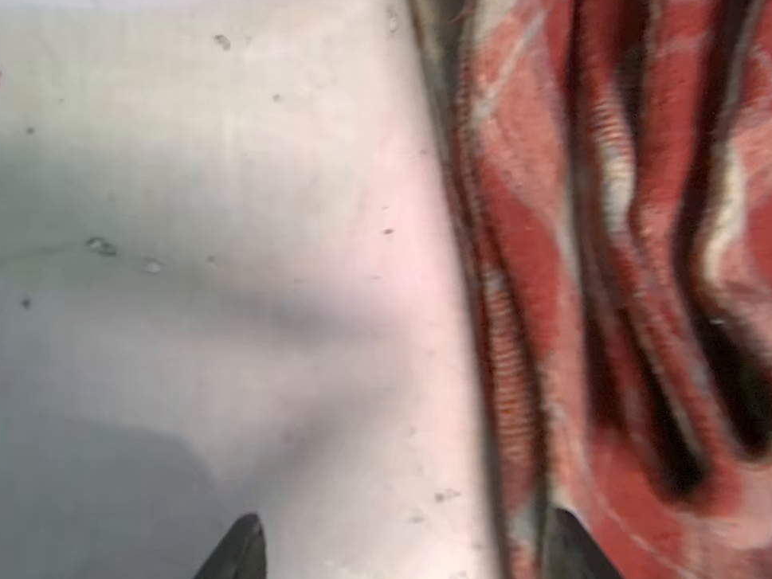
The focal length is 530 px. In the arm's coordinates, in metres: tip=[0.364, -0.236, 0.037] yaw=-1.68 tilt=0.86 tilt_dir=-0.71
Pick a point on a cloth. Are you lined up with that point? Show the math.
Cloth: at (689, 87)
Going straight down, the gripper lands at: (331, 502)
Gap right in the picture ≈ 0.080 m
Gap up in the picture ≈ 0.092 m
Picture right, in the arm's axes = (cos(yaw), sin(yaw)) = (cos(-1.68), sin(-1.68)) = (-0.109, -0.994)
Picture up, in the arm's axes = (-sin(yaw), cos(yaw)) = (0.994, -0.109)
Move = gap right × picture right + gap up × picture up = 0.080 × (-0.109, -0.994) + 0.092 × (0.994, -0.109) = (0.083, -0.090) m
Target = tip + move = (0.364, -0.236) + (0.083, -0.090) = (0.447, -0.326) m
Distance to move = √(0.083² + (-0.090)²) = 0.122 m
Lined up (within 0.02 m)? 0.122 ≥ 0.02, so no
